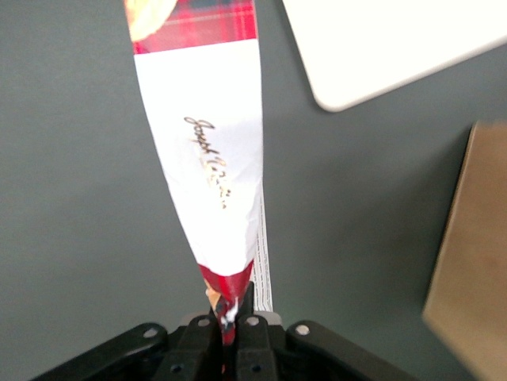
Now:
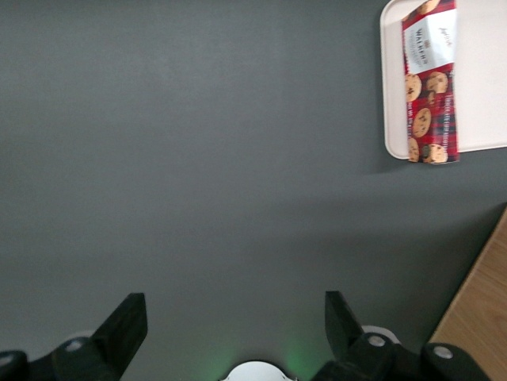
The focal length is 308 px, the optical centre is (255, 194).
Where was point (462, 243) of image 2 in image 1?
[432, 186]
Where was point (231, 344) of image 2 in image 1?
hidden
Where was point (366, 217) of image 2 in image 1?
[319, 189]
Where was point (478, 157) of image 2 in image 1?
[425, 83]
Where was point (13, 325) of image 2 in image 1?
out of view
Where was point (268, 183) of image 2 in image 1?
hidden
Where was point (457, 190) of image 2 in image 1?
[412, 128]
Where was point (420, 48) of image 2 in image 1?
out of view
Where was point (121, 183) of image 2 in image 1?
[16, 233]
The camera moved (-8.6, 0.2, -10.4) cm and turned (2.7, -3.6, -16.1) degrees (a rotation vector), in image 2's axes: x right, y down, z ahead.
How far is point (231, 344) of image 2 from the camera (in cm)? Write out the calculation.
Same point in image 1: hidden, so can't triangulate
Depth ≈ 68.7 cm
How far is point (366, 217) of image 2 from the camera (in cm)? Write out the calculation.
Same point in image 1: (319, 189)
Lens distortion: small
With the camera's turn undone = (319, 189) rotated by (-2.7, 3.6, 16.1) degrees = (336, 224)
Disparity in x = 336 − 366 = -30 px
Pixels from centre = 336 − 255 = 81 px
Depth = (focal length × move right − pixels from centre × move ahead) ÷ disparity = (308 × (-8.6) − 81 × (-10.4)) ÷ (-30) = (-2648.8 − (-842.4)) ÷ (-30) = -1806.4 ÷ (-30) = 60.2 cm
